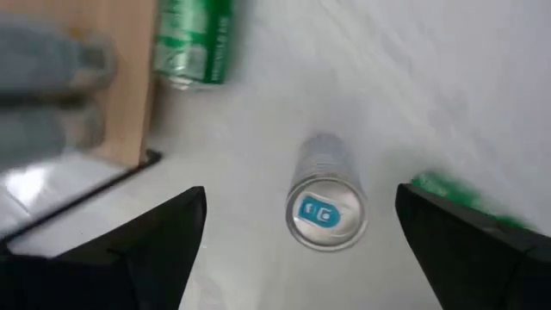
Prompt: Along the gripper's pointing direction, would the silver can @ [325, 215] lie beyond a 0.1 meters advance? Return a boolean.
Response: false

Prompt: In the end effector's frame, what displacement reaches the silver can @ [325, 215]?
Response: 0.023 meters to the right, 0.040 meters down, 0.053 meters forward

